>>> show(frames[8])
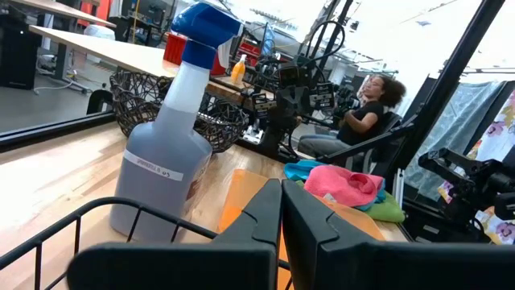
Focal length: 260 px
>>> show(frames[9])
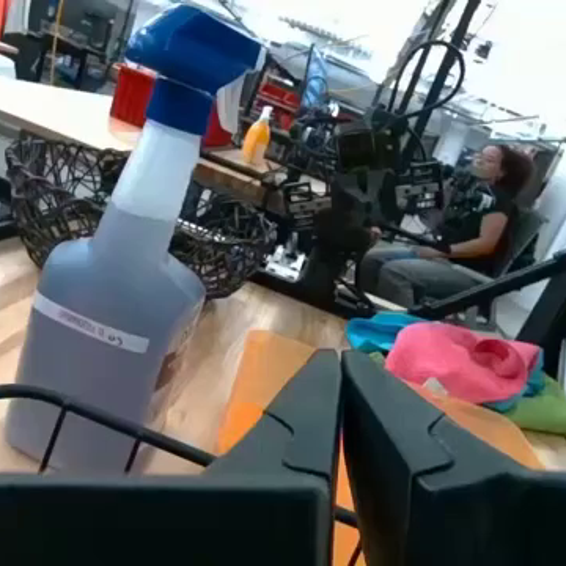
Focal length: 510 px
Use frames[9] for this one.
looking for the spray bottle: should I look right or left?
left
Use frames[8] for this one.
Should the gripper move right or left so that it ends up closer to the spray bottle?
left
